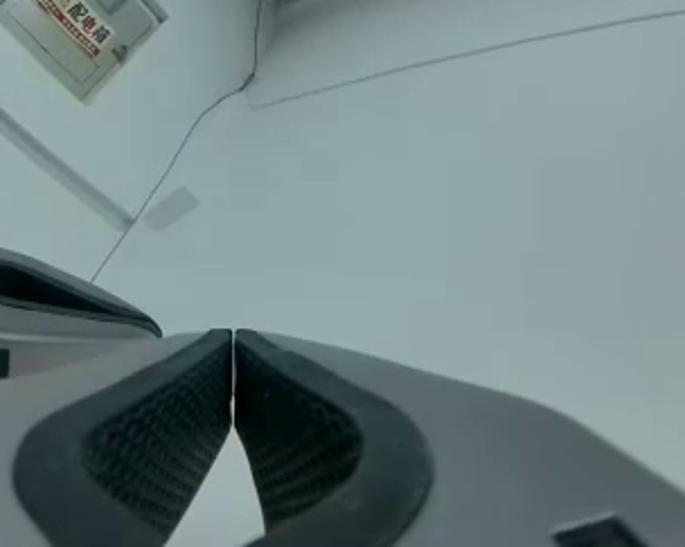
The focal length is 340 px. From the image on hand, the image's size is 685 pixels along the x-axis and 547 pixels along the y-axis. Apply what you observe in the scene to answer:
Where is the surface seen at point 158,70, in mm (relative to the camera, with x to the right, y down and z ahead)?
(-674, -749, 996)

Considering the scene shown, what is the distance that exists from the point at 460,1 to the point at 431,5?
11.9cm

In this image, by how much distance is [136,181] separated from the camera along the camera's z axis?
1005 millimetres

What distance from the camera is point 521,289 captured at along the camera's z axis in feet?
2.044

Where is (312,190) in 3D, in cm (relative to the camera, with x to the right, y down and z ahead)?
(-7.8, -22.6, 93.0)

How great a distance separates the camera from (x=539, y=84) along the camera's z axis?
2.501 ft

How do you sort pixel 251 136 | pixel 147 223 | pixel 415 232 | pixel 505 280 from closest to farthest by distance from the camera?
pixel 505 280
pixel 415 232
pixel 147 223
pixel 251 136

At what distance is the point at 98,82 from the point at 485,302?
50.08 inches

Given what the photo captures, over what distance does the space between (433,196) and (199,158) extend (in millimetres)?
836

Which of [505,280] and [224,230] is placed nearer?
[505,280]

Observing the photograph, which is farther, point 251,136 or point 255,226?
point 251,136

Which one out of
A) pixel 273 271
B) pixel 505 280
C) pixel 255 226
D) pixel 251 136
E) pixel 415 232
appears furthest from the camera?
pixel 251 136

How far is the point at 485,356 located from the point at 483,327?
0.164 ft

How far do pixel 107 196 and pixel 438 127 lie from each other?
3.400ft

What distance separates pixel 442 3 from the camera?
106.1 cm

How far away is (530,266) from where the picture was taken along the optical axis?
631 millimetres

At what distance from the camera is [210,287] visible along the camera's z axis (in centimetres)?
91.4

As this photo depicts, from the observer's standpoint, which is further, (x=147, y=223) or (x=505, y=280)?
(x=147, y=223)

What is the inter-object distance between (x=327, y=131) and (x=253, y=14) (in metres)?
1.052

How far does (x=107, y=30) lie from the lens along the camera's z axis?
0.796m

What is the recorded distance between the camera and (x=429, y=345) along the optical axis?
2.124 feet

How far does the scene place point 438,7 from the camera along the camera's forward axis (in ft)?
3.473

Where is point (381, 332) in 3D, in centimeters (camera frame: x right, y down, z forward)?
(7.5, 11.0, 69.1)
